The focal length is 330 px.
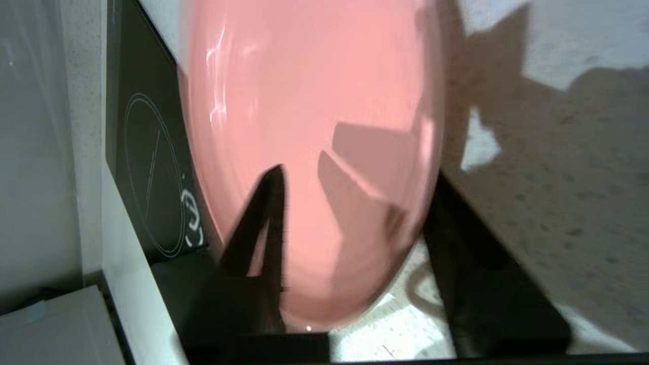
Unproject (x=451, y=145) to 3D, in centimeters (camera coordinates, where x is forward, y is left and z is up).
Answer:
(12.5, -4.9, 1.4)

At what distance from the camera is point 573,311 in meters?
0.10

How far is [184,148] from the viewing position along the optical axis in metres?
0.30

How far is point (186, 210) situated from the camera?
0.33 m

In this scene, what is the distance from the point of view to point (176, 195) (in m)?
0.34

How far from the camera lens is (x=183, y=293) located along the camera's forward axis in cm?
38.2

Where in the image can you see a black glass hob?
[147,178]

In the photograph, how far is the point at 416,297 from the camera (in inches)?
5.89

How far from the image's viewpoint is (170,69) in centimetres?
29.1

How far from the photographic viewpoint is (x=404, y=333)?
0.523ft

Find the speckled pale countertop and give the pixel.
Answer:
(558, 178)
